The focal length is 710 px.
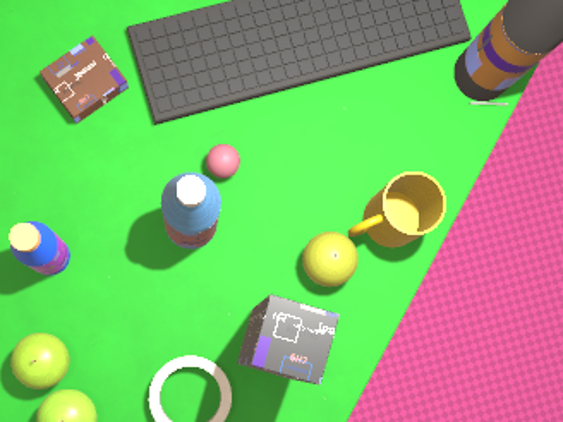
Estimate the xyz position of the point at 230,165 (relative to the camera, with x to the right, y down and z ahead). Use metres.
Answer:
(-0.063, -0.055, 0.897)

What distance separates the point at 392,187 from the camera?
3.045ft

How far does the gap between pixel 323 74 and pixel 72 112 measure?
0.324 metres

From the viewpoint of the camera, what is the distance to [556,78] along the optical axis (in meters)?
1.736

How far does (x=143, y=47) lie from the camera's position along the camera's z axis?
3.072 feet

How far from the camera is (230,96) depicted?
94.1cm

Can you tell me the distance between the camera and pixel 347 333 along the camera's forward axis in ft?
2.987

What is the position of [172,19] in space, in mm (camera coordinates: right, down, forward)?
(-141, -243, 952)

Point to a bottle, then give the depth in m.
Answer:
(40, 247), 0.767 m

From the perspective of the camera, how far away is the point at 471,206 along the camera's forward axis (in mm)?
1647

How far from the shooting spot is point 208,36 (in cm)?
95.0

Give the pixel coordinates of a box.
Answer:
(289, 338)

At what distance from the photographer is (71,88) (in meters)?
0.904

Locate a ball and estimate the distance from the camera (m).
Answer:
[223,160], 0.893 m
